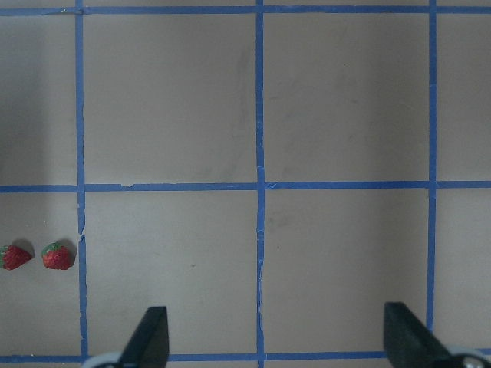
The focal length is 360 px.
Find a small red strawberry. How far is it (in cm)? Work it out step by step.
Pixel: (14, 257)
Edges: (16, 246), (16, 267)
Apparent size = 267 - 246 = 21 px
Real size ≈ 2.8 cm
Distance from the camera = focal length · real size / apparent size = 360 · 2.8 / 21 = 48.0 cm
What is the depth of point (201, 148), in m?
0.486
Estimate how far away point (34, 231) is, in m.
0.486
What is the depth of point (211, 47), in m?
0.481
